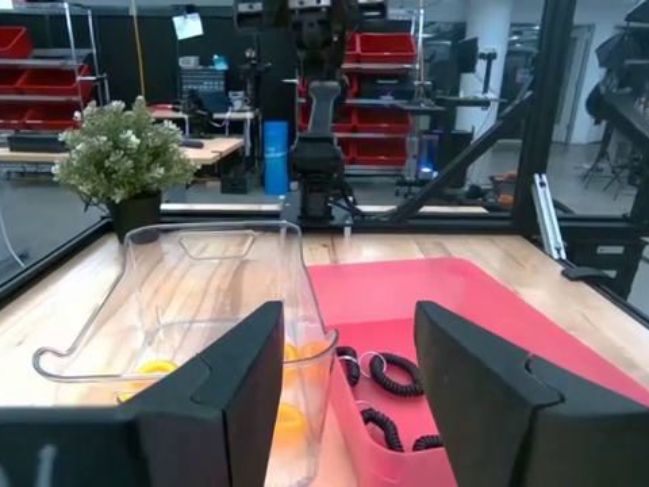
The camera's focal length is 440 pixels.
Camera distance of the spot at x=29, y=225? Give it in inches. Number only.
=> 114.2
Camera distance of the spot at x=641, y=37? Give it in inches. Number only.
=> 130.7
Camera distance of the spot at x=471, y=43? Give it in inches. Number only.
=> 144.1
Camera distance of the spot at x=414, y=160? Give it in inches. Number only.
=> 144.5
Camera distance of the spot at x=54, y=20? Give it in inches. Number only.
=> 142.7
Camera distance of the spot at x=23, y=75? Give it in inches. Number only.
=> 140.9
